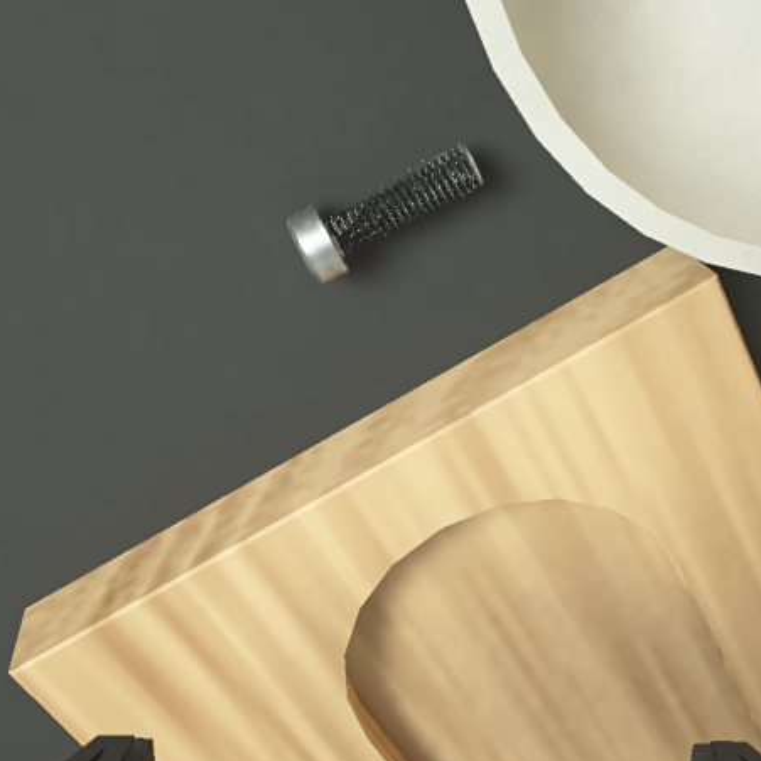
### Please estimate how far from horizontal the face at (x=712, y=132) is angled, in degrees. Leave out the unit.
51

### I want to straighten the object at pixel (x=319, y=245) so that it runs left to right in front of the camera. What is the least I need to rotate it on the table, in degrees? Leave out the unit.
27

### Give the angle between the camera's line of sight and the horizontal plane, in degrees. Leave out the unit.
65

